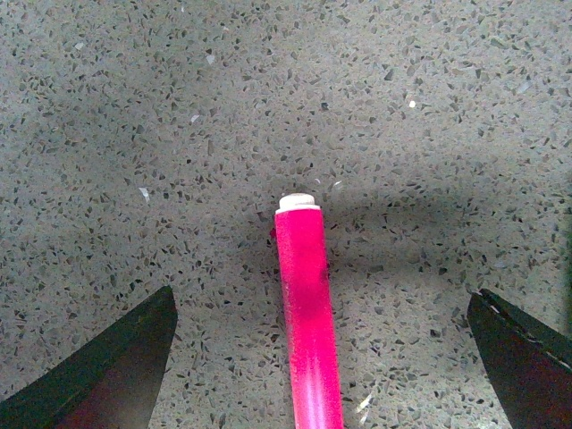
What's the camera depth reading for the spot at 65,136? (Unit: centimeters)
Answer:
13.7cm.
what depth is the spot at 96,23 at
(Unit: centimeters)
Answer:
14.1cm.
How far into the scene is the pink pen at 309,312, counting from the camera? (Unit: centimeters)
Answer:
10.8cm.
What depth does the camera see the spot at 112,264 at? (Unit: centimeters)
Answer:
12.9cm.
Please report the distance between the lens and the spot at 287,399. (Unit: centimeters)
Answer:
11.7cm.
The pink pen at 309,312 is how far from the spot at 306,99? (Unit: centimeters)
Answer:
7.4cm.
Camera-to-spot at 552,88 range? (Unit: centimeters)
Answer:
11.9cm.
